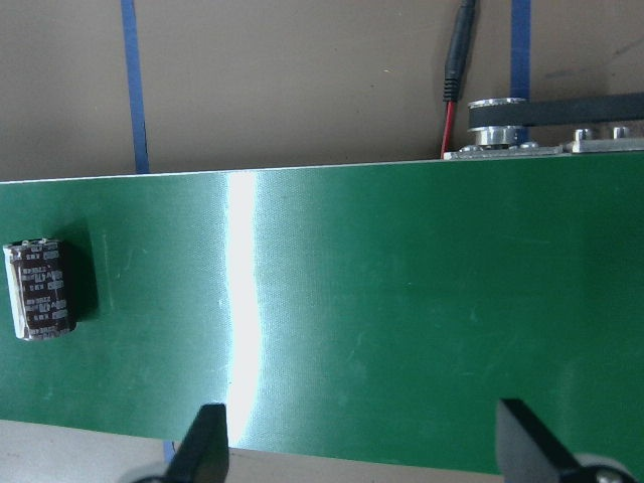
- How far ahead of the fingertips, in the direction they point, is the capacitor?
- Roughly 3.8 inches.
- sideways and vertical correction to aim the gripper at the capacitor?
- 6.7 inches to the left, 1.5 inches up.
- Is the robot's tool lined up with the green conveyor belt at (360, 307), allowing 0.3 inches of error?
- No.
